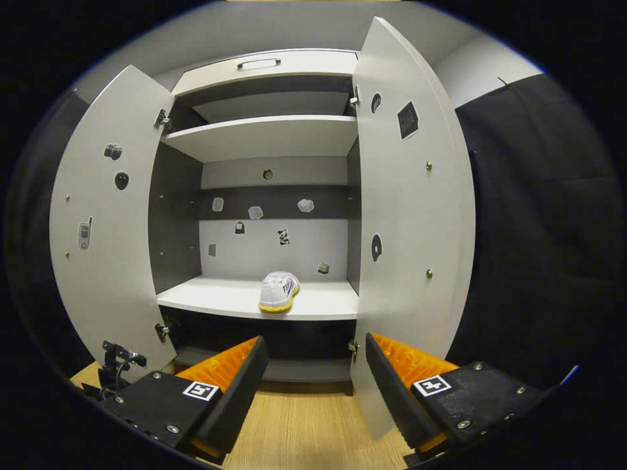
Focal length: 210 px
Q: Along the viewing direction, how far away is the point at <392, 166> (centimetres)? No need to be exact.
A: 23
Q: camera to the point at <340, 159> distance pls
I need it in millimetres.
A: 646
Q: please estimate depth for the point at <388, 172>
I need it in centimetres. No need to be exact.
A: 24
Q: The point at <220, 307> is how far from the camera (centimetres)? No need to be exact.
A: 37
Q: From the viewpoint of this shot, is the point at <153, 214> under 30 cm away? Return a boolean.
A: False
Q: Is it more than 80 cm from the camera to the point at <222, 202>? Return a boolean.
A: False
